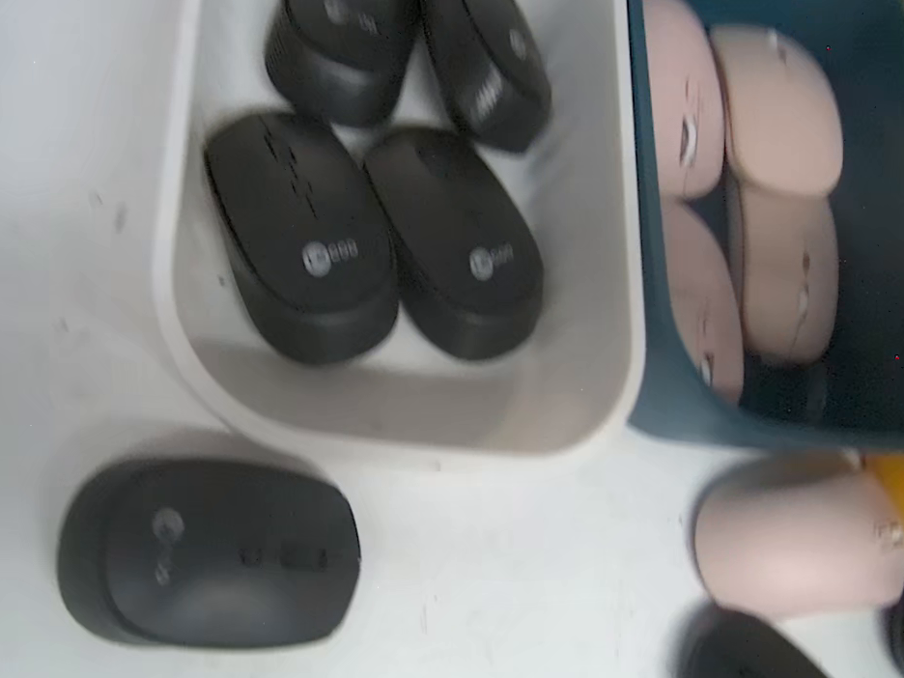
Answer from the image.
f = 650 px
**Question:** In standard image coordinates, where y grows downward, which of the black mouse at column 211, row 554 or the pink mouse at column 682, row 68 has the smaller y value?
[a] the black mouse [b] the pink mouse
**Answer:** [b]

**Question:** Suppose a depth-based mist overlay is applied to the picture. Which of the pink mouse at column 682, row 68 or the black mouse at column 211, row 554 would be hidden more by the mist?
[a] the pink mouse [b] the black mouse
**Answer:** [a]

**Question:** If the arm must grab whichever item is horizontally nearer the left edge of the image, which does it take, the pink mouse at column 682, row 68 or the black mouse at column 211, row 554?
[a] the black mouse [b] the pink mouse
**Answer:** [a]

**Question:** With focus locked on the pink mouse at column 682, row 68, does the black mouse at column 211, row 554 sit in front of the focus or behind the focus?
[a] in front of the focus [b] behind the focus
**Answer:** [a]

**Question:** Were this image turned on its side clockwise, would the black mouse at column 211, row 554 be shown below or above the pink mouse at column 682, row 68?
[a] above [b] below
**Answer:** [a]

**Question:** A horizontal line sweeps down the photo from the top edge. Which of the black mouse at column 211, row 554 or the pink mouse at column 682, row 68 does it touch first?
[a] the pink mouse [b] the black mouse
**Answer:** [a]

